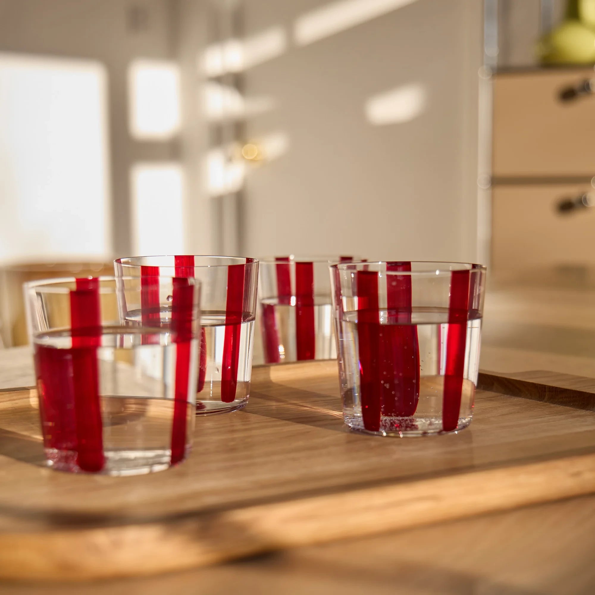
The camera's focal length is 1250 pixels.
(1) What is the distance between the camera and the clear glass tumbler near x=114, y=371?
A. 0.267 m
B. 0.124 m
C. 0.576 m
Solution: C.
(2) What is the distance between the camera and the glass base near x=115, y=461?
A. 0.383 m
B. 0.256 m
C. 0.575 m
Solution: C.
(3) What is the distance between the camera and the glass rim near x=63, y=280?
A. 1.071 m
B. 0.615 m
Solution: B.
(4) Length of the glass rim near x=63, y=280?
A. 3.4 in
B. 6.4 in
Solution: A.
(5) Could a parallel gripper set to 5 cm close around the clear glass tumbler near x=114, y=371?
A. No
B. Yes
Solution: A.
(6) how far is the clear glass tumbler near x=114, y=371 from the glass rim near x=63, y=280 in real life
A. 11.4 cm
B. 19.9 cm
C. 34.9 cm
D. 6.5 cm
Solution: D.
